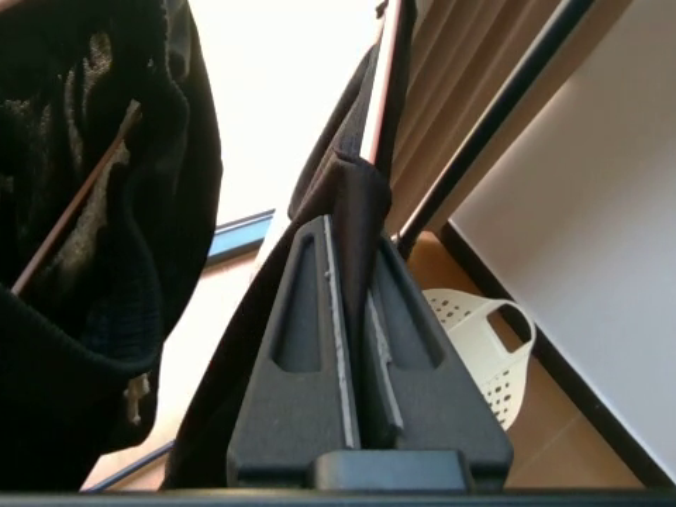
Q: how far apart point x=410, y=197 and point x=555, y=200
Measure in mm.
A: 603 mm
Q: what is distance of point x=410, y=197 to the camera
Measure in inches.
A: 43 in
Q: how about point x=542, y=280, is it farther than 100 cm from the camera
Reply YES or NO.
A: YES
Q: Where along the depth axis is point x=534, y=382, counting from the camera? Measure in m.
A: 1.55 m
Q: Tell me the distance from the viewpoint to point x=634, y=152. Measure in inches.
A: 49 in
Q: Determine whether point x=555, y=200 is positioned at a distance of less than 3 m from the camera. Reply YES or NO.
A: YES
